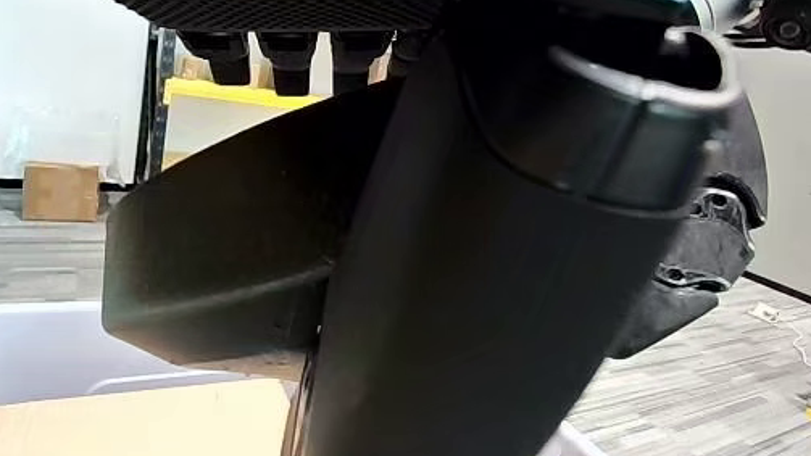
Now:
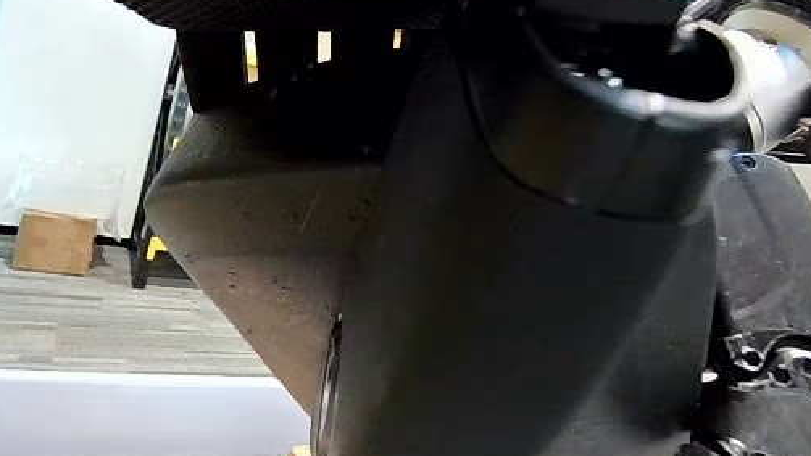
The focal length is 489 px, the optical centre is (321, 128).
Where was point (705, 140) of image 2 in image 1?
on the gripper
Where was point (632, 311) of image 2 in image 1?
on the gripper
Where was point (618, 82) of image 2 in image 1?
moved
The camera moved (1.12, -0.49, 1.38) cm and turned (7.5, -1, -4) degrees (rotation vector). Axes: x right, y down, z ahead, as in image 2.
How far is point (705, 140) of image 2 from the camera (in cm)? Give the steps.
In image 1: it moves with the camera, so can't triangulate
Depth ≈ 5.3 cm
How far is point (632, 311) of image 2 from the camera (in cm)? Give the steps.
In image 1: it moves with the camera, so can't triangulate
Depth ≈ 6.2 cm
